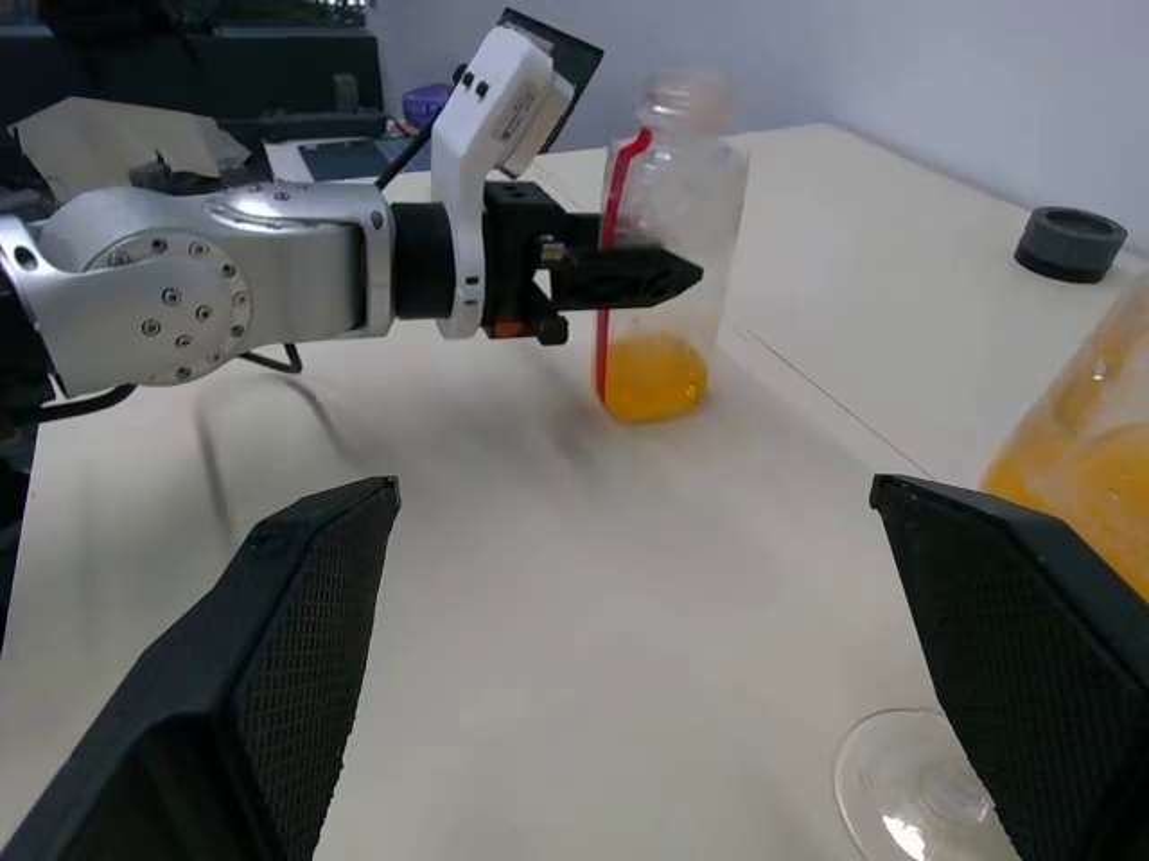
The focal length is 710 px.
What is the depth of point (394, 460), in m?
0.329
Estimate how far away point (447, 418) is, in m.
0.356
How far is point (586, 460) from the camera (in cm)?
33.8
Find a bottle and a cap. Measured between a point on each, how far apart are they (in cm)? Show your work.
Bottle: at (675, 180), depth ~ 28.4 cm
Cap: at (1070, 246), depth ~ 51.7 cm
Gap in the image plane ~ 33.3 cm
Depth gap = 51.7 - 28.4 = 23.3 cm
Distance = sqrt(gap in the image plane**2 + depth gap**2) = sqrt(33.3**2 + 23.3**2) = 40.6 cm
